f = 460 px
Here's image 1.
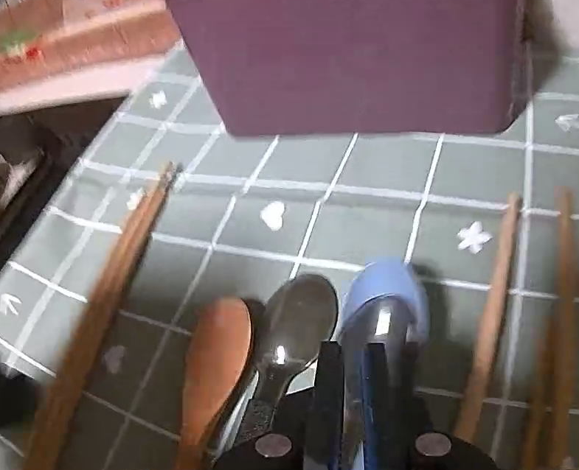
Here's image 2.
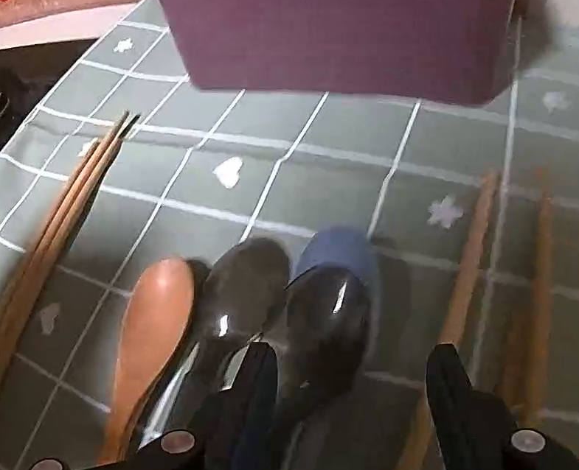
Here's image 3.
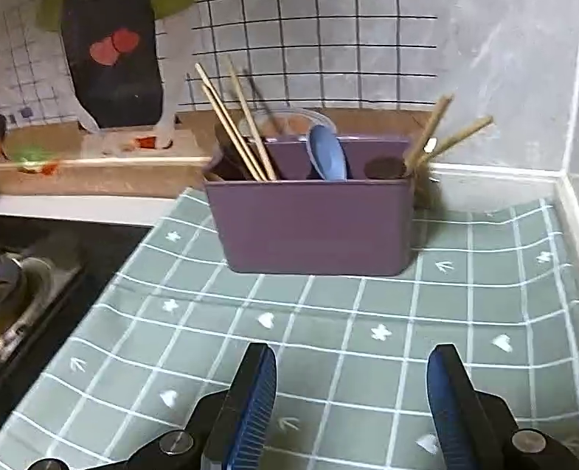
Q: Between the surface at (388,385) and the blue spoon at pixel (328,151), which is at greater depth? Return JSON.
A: {"value": "blue spoon at pixel (328,151)"}
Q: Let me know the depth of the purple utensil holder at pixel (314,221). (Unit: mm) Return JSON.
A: {"value_mm": 399}
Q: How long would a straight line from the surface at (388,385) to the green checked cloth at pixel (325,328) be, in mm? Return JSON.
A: {"value_mm": 80}
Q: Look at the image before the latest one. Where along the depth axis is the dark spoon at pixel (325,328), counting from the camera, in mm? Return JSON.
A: {"value_mm": 140}
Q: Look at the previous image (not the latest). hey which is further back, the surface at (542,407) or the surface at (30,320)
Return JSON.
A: {"value": "surface at (30,320)"}
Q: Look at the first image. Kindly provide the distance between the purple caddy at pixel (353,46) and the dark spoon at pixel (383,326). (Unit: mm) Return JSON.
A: {"value_mm": 137}
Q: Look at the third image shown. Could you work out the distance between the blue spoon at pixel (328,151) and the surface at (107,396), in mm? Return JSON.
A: {"value_mm": 299}
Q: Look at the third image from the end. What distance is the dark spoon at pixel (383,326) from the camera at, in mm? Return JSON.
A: {"value_mm": 167}
